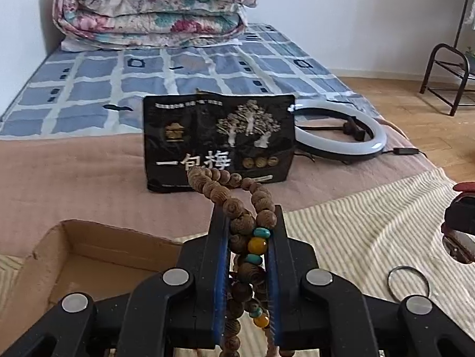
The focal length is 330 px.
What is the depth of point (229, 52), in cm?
115.7
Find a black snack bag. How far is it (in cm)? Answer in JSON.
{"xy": [245, 134], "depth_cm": 49.8}
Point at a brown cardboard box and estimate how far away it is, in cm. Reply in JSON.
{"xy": [100, 261], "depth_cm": 35.0}
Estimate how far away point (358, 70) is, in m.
2.037
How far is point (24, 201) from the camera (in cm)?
41.4
